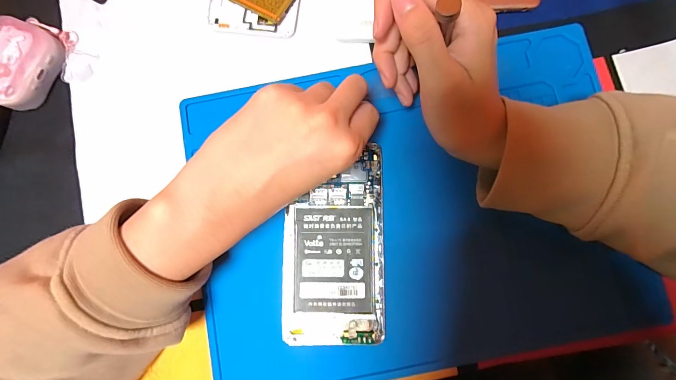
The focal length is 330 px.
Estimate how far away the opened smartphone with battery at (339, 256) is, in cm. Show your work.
Edge pixels: (370, 142), (369, 345)
Real size ≈ 14.5 cm
Size in pixels = √((370 − 369)² + (345 − 142)²) = 203 px
Distance from the camera = focal length × real size / size in pixels = 330 × 14.5 / 203 = 23.6 cm
